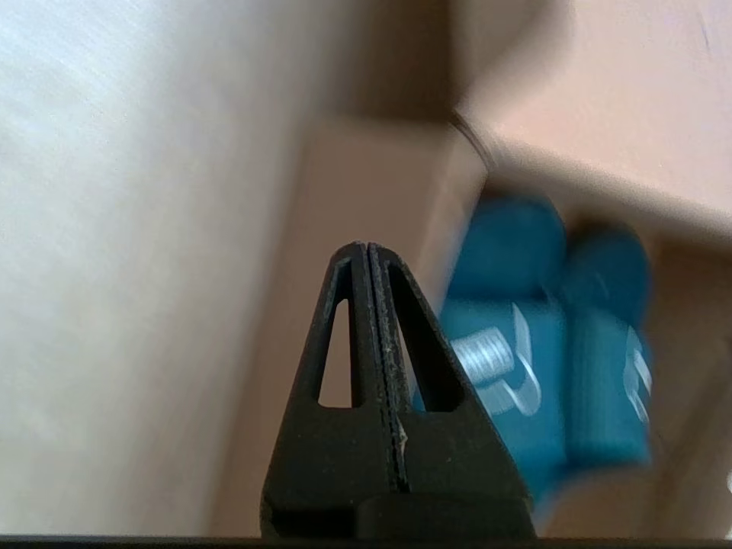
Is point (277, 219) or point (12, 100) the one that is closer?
point (12, 100)

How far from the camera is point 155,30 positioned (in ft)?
0.67

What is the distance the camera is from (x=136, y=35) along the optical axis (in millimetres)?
200

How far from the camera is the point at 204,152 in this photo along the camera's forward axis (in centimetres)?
23.3

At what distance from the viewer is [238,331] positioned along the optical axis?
27.5 cm

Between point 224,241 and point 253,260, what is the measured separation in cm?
2.0

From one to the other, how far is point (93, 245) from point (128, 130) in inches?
2.20

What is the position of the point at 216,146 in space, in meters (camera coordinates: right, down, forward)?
(-0.072, -0.062, 0.234)

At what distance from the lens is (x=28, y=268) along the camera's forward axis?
0.691ft

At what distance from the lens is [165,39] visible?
206 mm

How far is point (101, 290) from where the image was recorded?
230 millimetres

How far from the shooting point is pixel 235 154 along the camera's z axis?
0.24 m

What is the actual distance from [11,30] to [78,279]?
0.11 metres

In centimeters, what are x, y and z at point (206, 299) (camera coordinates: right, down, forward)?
(-8.7, 1.3, 26.0)

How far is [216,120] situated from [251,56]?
33mm

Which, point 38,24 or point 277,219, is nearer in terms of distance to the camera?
point 38,24

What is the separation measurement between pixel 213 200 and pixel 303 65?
7.9 cm

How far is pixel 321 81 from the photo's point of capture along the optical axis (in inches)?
9.76

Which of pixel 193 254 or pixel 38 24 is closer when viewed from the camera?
pixel 38 24

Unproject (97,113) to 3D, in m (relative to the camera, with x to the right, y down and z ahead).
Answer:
(-0.115, -0.069, 0.203)

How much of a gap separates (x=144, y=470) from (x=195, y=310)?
0.343ft
